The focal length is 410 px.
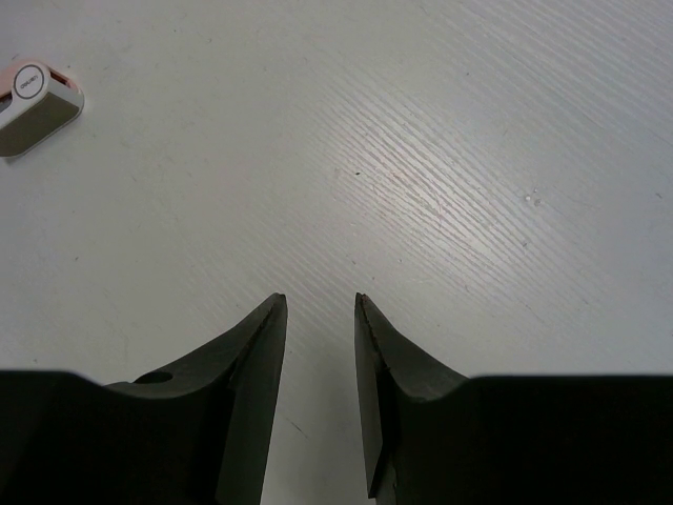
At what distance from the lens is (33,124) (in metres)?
0.251

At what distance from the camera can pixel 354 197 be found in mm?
229

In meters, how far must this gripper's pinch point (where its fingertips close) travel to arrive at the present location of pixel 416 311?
0.087

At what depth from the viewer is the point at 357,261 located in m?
0.227

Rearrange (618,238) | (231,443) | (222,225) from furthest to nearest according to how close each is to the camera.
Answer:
(222,225) > (618,238) > (231,443)

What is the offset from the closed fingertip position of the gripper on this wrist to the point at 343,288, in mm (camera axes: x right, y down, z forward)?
(10, 0, 78)

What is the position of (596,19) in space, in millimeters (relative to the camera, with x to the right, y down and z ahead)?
(136, -125, 213)

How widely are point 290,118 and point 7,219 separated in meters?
0.199

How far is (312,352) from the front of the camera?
22.8 centimetres

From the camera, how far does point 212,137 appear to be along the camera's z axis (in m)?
0.246

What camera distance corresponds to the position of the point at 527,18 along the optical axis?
21.9 cm

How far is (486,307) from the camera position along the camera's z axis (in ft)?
0.703

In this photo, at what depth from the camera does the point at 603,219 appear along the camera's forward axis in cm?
20.7

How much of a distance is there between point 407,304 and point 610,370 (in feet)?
0.344

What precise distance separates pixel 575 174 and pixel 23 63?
31.8cm

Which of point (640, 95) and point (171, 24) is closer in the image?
point (640, 95)

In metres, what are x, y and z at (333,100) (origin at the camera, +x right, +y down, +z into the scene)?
(-0.002, -0.090, 0.234)

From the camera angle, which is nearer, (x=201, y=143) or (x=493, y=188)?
(x=493, y=188)

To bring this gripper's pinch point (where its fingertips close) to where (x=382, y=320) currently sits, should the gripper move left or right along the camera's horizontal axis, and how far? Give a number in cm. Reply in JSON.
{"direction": "right", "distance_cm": 1.9}

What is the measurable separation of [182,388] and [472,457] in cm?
4.8

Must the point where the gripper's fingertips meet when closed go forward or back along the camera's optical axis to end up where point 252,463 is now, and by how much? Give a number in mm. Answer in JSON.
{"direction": "back", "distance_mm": 55}

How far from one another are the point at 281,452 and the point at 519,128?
0.716ft

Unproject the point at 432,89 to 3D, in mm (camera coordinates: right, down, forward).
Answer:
(53, -93, 225)

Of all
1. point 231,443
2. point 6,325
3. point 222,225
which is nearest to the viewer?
point 231,443

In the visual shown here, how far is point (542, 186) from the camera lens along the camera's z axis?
213 millimetres

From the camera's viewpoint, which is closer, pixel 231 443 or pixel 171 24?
pixel 231 443

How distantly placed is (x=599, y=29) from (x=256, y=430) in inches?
9.91
